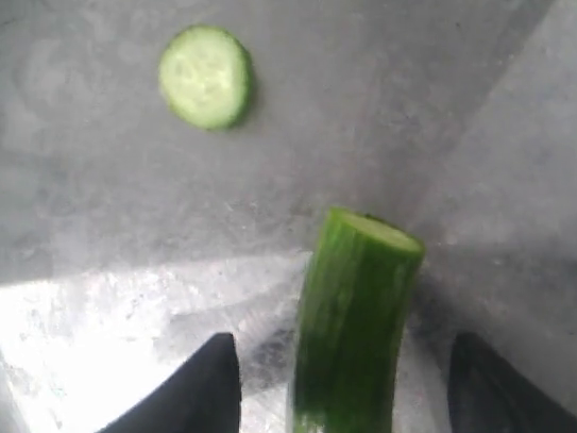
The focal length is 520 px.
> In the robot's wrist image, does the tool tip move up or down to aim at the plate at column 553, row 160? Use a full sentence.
In the camera picture, the jaws need to travel toward the plate by going up.
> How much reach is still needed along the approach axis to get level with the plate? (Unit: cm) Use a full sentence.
Only counting the approach direction, the plate is forward of the fingertip plane by 3.2 centimeters.
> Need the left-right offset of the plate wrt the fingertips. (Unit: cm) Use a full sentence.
For the fingers to line up with the plate, the hand should shift 5.3 centimeters to the right.
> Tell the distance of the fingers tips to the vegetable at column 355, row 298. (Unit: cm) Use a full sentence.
Right now, the vegetable is 2.0 centimeters from the gripper tips.
